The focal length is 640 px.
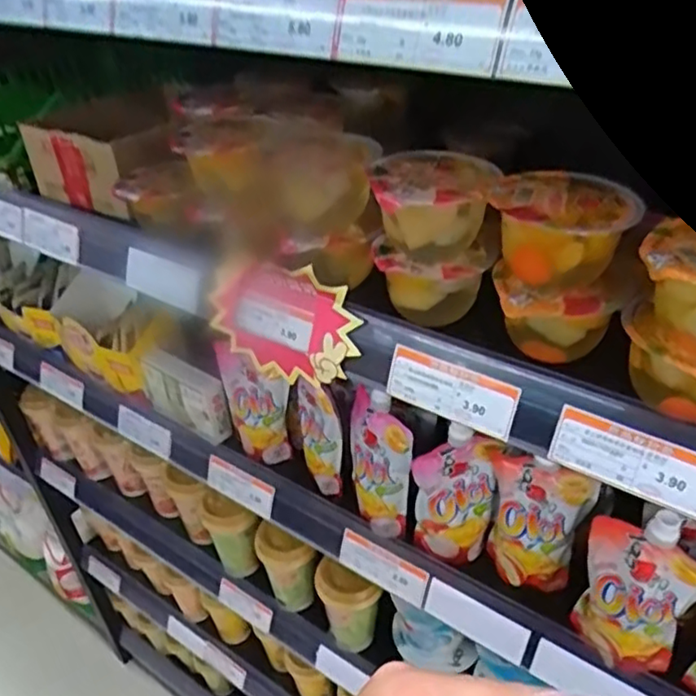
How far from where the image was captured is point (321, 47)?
0.357 metres

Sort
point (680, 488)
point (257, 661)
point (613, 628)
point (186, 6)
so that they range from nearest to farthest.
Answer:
1. point (680, 488)
2. point (186, 6)
3. point (613, 628)
4. point (257, 661)

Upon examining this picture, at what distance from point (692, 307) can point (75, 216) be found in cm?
55.7

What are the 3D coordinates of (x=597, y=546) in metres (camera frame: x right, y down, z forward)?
(0.189, 0.150, 0.477)

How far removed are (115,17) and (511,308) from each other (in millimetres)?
335

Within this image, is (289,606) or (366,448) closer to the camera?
(366,448)

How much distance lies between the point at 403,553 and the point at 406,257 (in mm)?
302

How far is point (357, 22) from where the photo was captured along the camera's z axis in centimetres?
34.2

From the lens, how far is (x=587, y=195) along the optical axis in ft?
1.274

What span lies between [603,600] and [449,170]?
344mm

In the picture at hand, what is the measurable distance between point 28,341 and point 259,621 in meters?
0.495

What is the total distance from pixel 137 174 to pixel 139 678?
2.214 metres

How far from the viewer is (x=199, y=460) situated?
0.745 metres

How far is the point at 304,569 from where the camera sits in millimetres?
784

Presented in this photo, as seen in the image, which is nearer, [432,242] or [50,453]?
[432,242]

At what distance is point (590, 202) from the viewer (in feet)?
1.256

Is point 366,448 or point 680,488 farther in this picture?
point 366,448

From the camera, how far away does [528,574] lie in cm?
55.9

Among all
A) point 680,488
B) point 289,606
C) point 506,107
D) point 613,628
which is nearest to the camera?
point 680,488

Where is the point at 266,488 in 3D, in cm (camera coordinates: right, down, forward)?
(-8.6, 14.9, 67.0)

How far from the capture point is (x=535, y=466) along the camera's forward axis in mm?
503

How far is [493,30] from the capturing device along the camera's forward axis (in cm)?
30.2

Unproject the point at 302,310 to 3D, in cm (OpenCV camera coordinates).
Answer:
(-3.5, -2.9, 49.0)
